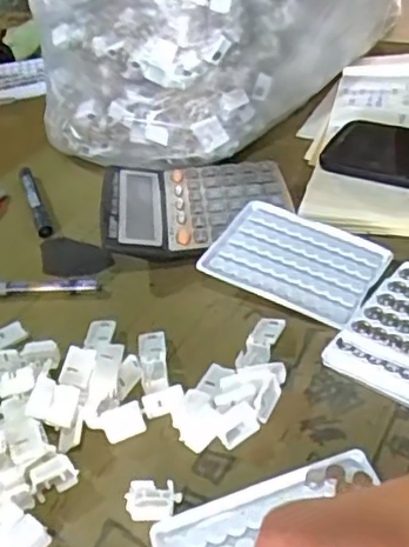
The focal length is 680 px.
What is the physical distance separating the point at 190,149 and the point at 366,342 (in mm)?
286

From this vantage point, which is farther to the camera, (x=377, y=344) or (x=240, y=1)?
(x=240, y=1)

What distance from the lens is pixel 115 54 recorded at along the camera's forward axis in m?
0.614

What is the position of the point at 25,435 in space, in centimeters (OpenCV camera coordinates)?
(-11.2, 10.1, 43.8)

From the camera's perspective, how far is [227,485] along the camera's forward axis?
16.38 inches

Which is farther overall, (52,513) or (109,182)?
(109,182)

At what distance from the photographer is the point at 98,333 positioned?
52.6 centimetres

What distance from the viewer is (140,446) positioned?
0.446 m

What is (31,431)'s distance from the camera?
1.447ft

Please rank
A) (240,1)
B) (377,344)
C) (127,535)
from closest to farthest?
(127,535)
(377,344)
(240,1)

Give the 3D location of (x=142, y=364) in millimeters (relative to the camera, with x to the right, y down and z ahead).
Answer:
(-43, 63, 487)

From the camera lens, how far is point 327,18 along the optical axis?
2.146 feet

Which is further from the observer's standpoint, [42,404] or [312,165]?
[312,165]

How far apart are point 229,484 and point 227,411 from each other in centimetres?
4.4

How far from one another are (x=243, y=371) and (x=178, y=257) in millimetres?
147

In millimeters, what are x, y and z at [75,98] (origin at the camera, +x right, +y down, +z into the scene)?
(-131, -178, 685)

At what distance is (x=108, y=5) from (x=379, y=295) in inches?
14.03

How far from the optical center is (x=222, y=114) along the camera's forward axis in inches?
24.87

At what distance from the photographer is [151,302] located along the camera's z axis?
1.805ft

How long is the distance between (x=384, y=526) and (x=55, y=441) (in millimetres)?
292

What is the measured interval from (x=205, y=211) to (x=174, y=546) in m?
0.297

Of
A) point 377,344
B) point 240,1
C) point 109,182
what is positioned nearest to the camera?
point 377,344

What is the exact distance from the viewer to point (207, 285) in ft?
1.794
